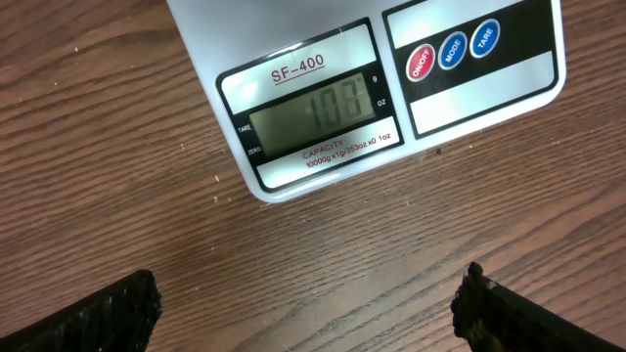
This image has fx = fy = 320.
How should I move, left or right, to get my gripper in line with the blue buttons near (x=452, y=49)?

Right

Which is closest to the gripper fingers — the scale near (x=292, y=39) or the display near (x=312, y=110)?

The display

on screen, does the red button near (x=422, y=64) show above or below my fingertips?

Above

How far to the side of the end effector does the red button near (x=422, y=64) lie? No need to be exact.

Right: 2 in

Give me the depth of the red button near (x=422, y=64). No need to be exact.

5 in

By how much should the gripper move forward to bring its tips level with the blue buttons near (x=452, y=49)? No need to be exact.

3 in

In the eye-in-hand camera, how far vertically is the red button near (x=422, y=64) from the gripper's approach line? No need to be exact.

Up: 2 in

